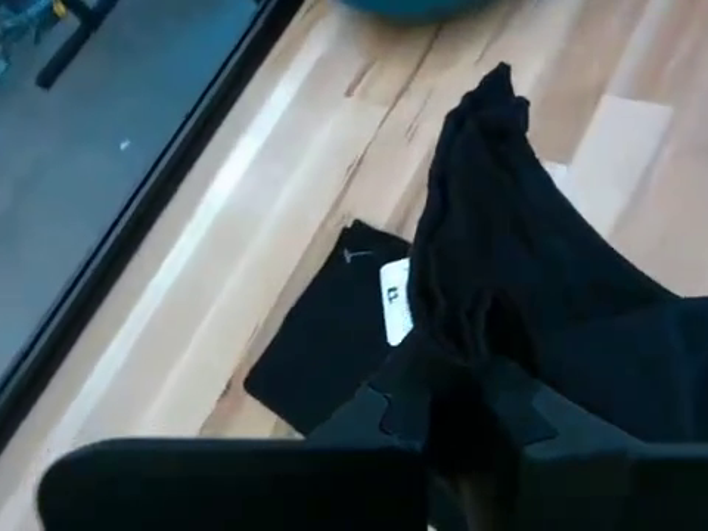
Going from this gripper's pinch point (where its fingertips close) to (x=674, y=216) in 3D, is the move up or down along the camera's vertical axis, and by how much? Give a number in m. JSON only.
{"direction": "up", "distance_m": 0.045}

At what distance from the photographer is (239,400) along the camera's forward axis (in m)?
0.293

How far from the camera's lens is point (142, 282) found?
365 millimetres

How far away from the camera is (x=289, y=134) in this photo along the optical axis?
1.187ft

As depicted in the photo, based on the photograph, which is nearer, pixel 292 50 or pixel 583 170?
pixel 583 170

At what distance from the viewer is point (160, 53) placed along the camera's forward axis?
1.794m

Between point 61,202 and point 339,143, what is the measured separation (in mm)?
1667

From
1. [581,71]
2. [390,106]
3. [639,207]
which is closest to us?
[639,207]

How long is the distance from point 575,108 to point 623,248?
0.095 metres

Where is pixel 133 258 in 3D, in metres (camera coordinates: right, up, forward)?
(-0.170, 0.005, 0.378)

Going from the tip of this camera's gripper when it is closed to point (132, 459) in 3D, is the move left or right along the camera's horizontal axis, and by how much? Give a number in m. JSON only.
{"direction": "left", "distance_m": 0.032}

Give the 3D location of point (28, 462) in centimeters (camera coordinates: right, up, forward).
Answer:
(-22.5, -13.6, 34.0)

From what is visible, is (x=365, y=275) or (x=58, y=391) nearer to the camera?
(x=365, y=275)

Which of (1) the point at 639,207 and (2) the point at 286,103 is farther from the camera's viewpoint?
(2) the point at 286,103

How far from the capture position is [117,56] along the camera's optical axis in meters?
1.897

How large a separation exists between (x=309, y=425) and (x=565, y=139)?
22.0 cm

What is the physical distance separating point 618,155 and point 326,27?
25.4cm

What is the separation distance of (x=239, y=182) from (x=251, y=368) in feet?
0.474

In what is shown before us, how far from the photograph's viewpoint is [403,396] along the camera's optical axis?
71mm

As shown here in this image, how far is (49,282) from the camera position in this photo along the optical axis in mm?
1542

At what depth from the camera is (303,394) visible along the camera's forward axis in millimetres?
272

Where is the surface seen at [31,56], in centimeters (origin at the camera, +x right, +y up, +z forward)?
(-140.8, 91.5, 216.7)

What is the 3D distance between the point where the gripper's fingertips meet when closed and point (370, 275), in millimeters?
177

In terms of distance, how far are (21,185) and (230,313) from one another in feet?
6.272

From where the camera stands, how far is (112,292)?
0.373m

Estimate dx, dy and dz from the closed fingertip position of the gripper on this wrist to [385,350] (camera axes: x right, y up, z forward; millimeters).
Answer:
(1, -27, 155)

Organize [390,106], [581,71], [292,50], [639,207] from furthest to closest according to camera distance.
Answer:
[292,50] → [390,106] → [581,71] → [639,207]
